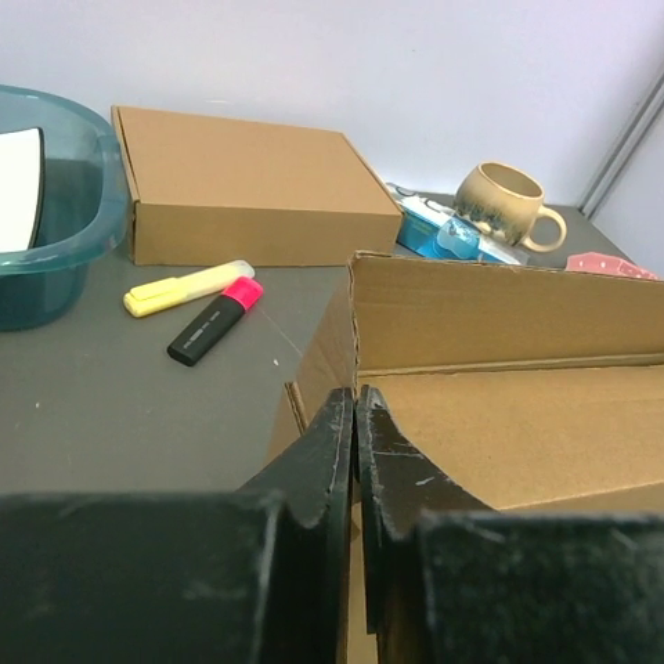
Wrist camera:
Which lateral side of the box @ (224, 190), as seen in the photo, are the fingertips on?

Right.

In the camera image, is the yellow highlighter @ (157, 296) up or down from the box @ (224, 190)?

Down.

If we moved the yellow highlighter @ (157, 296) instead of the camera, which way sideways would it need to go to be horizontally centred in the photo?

Right.

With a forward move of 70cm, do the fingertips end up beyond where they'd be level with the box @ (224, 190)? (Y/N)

Y.

